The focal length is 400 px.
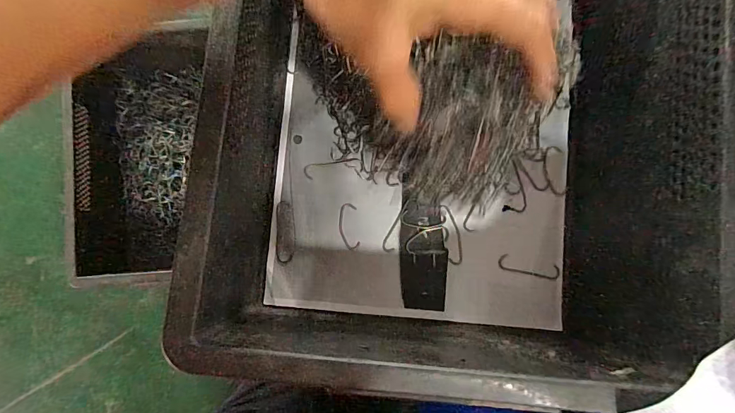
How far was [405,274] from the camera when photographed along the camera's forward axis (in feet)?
0.913

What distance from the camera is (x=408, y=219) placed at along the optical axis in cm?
28.7

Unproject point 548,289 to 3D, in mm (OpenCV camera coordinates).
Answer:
(125, 58, 278)

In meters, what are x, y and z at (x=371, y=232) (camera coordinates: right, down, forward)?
(0.003, 0.019, 0.282)

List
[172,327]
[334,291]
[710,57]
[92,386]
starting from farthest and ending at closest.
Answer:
[92,386] → [334,291] → [710,57] → [172,327]

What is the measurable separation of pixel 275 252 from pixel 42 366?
726mm

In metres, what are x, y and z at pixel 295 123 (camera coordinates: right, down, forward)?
(-0.052, -0.059, 0.285)

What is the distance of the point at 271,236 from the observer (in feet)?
0.896

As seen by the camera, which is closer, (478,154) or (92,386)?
(478,154)

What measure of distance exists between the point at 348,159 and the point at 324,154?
18 millimetres

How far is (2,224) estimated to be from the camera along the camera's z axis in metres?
0.725

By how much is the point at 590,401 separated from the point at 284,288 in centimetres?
18.2

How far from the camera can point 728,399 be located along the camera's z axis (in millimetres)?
155

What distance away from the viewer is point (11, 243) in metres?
0.743

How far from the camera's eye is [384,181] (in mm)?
289

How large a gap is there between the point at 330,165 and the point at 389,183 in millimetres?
44

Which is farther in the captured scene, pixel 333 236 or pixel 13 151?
pixel 13 151

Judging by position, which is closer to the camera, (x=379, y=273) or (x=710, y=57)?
(x=710, y=57)

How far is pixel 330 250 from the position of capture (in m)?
0.277

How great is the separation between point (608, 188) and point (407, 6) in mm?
182

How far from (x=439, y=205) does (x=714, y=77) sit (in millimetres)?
156

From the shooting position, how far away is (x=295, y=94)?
290mm

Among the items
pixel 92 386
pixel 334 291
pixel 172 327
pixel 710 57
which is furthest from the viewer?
pixel 92 386
